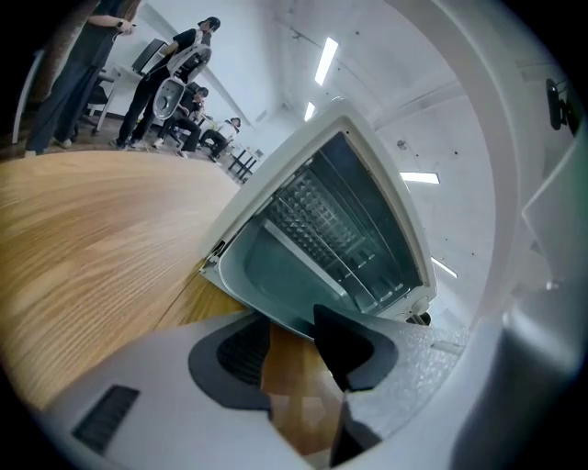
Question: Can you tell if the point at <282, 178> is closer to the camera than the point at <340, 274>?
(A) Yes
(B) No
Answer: A

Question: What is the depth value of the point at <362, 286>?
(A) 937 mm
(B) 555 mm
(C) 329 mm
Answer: C

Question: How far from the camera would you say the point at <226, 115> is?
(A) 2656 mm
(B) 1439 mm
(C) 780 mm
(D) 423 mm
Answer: A

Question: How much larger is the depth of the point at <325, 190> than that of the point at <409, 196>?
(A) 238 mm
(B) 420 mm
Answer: A

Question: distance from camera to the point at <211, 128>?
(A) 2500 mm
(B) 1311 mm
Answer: A

